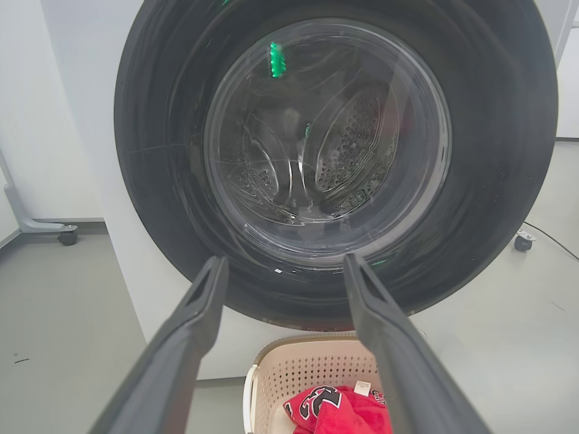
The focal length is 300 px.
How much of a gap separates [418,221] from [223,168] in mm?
277

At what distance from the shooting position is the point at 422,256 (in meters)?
0.407

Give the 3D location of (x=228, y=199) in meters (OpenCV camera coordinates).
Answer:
(-0.083, -0.023, 0.406)

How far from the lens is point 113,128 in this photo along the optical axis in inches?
13.36

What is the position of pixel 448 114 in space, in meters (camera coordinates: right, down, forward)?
(0.191, -0.123, 0.364)

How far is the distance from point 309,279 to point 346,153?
0.188 m

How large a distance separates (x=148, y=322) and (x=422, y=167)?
49.1 centimetres

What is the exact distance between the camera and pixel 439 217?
0.403m

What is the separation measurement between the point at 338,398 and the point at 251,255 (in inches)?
9.81

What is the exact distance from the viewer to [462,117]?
1.163 feet

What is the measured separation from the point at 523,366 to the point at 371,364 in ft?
1.637

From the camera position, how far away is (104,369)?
48.7 centimetres

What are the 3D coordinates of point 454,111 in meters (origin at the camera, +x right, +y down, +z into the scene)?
(0.195, -0.124, 0.358)

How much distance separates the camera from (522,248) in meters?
1.100

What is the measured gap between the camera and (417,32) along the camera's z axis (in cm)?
32.2

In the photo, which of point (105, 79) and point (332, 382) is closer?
point (105, 79)

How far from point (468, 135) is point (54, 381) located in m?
0.708

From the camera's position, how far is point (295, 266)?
0.420m

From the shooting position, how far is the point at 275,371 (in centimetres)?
50.1
